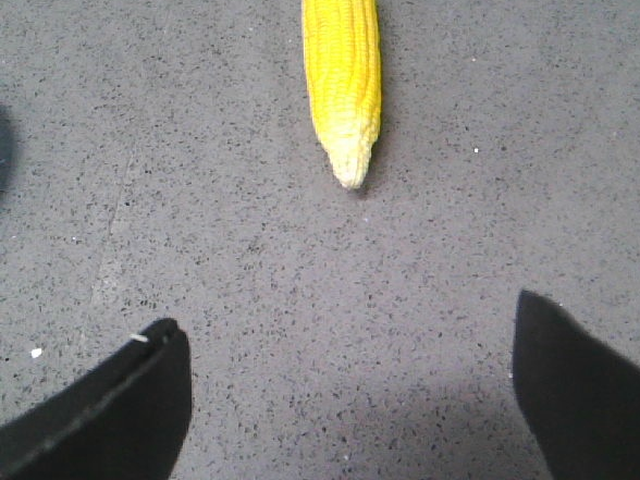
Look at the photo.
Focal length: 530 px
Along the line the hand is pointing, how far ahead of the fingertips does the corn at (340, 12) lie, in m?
0.267 m from the fingertips.
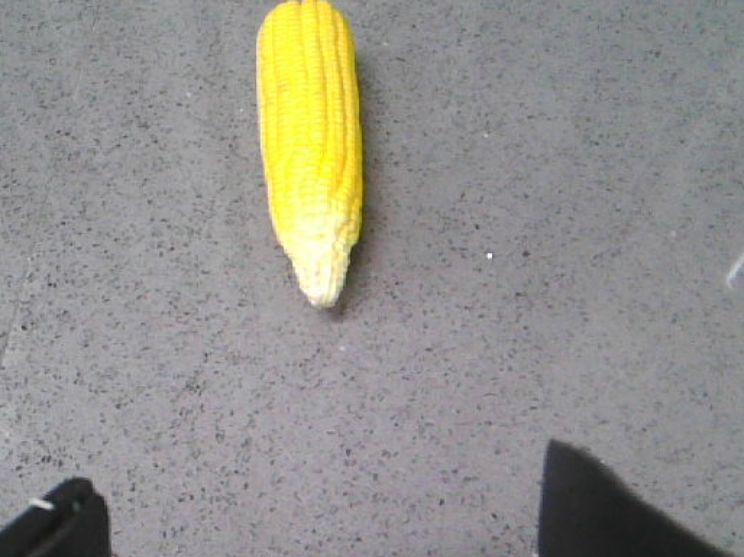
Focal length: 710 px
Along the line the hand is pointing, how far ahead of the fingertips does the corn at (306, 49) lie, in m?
0.279 m from the fingertips.
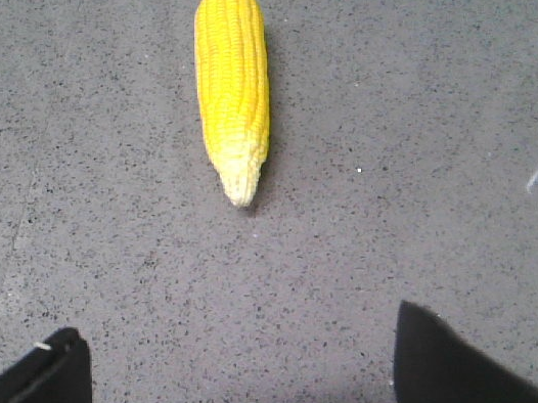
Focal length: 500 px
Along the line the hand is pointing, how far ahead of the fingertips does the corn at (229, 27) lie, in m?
0.276 m from the fingertips.
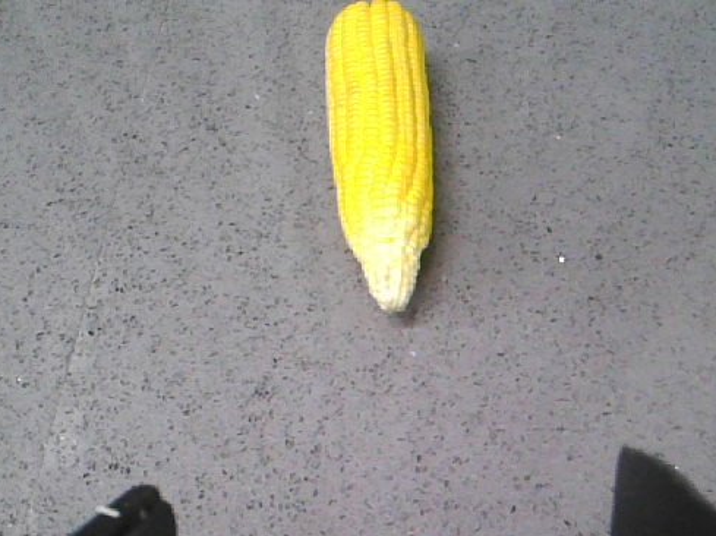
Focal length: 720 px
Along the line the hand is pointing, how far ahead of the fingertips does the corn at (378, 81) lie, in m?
0.262 m from the fingertips.
